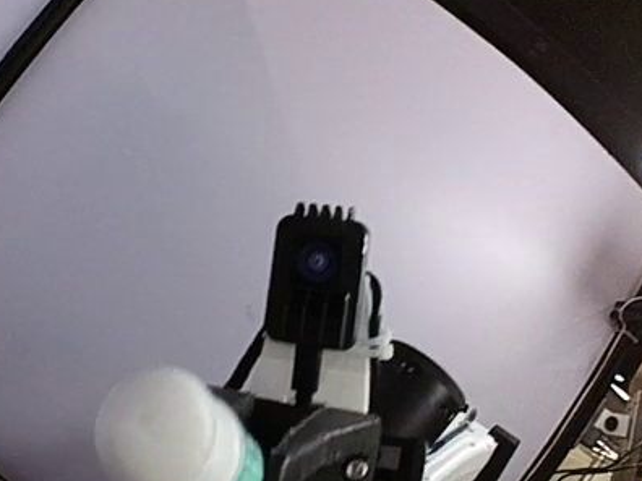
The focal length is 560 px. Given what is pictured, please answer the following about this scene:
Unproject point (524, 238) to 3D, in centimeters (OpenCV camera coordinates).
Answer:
(30.8, -0.2, 80.6)

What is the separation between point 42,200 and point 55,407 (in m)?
0.300

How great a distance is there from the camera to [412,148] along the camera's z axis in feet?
2.599

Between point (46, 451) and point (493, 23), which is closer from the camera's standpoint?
point (46, 451)

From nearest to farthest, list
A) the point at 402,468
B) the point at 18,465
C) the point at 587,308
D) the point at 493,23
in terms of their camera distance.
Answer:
the point at 402,468 < the point at 18,465 < the point at 587,308 < the point at 493,23

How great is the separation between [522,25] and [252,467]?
3047 mm

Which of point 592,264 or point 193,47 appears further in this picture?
point 592,264

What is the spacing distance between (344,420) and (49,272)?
2.229 feet

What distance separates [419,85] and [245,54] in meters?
0.259

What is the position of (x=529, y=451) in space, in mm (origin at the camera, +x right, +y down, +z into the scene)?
(331, 323, 788)

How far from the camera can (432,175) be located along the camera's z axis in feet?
2.602

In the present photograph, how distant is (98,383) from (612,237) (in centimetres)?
81.8

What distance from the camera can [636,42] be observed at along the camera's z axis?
7.962 feet

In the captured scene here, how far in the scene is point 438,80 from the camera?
2.640ft

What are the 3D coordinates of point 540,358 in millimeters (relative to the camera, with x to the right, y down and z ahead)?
(339, 178, 799)

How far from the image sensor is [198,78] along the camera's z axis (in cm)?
76.2

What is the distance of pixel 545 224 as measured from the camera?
812mm

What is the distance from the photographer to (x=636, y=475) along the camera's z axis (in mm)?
612

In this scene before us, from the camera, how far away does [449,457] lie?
41.6 centimetres

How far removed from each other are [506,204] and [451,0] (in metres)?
2.255

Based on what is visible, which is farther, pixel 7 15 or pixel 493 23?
pixel 493 23

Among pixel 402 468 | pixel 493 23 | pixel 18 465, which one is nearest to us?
pixel 402 468

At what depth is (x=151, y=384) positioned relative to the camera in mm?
81
